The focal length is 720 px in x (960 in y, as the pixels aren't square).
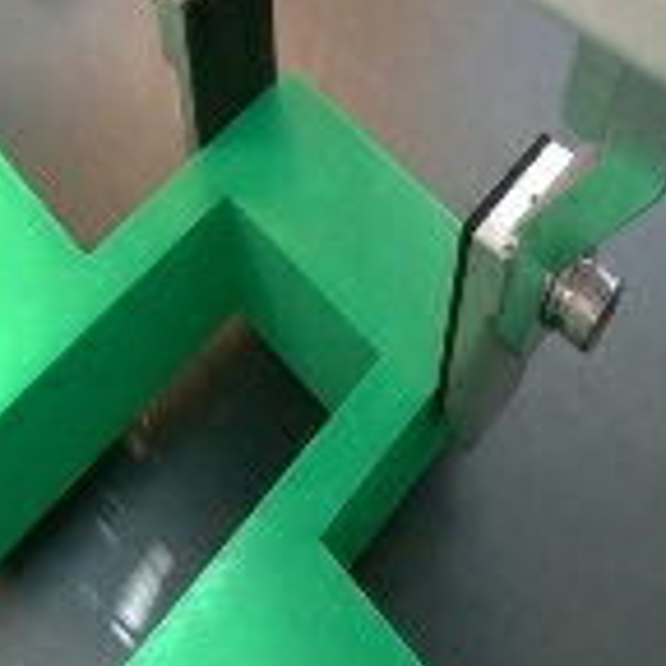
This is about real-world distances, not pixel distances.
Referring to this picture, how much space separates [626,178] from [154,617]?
0.108m

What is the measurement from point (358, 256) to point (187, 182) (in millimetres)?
40

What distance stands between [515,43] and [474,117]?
2.8 cm

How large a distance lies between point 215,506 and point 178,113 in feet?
0.306

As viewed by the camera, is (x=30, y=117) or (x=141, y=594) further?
(x=30, y=117)

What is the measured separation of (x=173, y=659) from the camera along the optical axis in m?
0.113

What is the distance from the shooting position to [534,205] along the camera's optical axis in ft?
0.374

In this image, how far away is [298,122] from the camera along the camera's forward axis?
0.552 feet

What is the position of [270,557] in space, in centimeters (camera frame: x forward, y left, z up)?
(12.2, 1.1, -2.9)

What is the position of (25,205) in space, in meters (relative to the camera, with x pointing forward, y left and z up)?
(0.154, 0.066, 0.020)

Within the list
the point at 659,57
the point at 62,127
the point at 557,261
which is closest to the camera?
the point at 659,57

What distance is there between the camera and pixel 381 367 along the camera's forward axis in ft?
0.462

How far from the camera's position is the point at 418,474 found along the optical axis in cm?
15.3

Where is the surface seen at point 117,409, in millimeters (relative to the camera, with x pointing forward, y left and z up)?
(162, 49, -13)

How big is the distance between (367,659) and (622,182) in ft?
0.218

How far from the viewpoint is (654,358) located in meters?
0.178

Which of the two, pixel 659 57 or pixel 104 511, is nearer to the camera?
pixel 659 57

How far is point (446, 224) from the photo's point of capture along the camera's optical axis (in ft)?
0.517

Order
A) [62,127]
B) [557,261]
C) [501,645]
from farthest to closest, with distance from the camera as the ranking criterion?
1. [62,127]
2. [501,645]
3. [557,261]

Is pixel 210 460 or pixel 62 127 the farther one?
pixel 62 127

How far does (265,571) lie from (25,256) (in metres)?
0.073

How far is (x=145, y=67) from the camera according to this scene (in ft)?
0.713

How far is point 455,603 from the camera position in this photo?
0.492 feet
